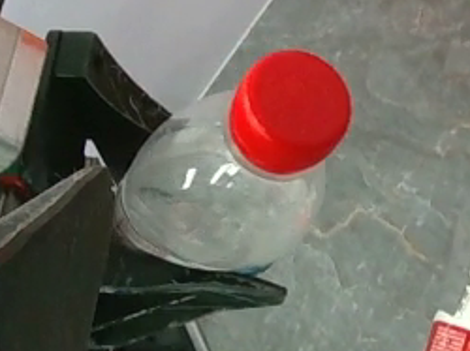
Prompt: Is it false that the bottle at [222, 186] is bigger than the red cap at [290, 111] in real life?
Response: no

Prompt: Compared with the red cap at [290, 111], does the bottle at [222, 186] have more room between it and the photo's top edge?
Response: yes

